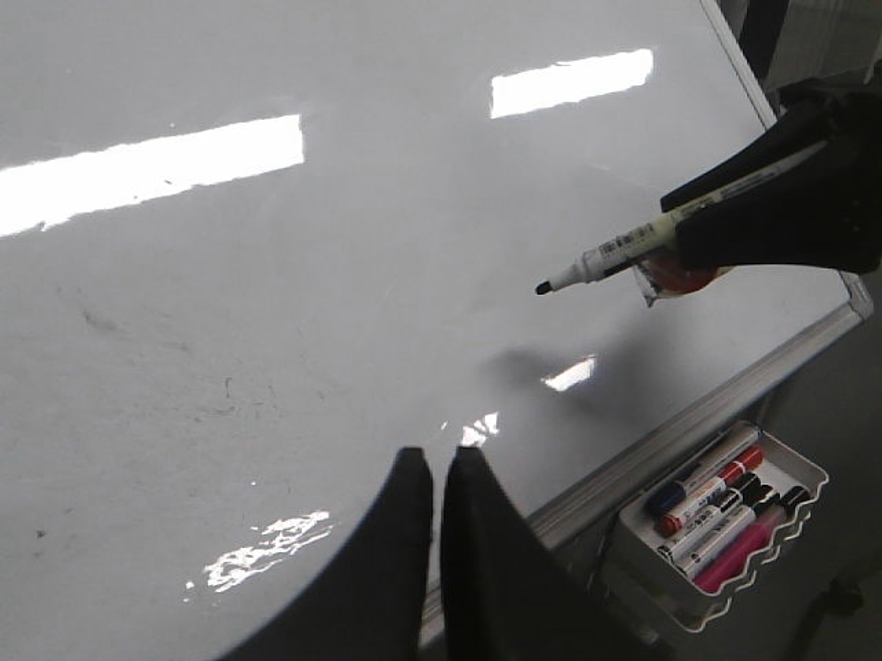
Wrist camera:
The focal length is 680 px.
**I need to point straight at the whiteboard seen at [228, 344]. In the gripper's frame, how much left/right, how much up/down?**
It's 80 mm left and 36 mm down.

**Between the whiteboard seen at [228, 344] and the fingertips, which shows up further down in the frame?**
The fingertips are further down in the frame.

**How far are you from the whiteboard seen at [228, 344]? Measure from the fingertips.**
My estimate: 169 mm.

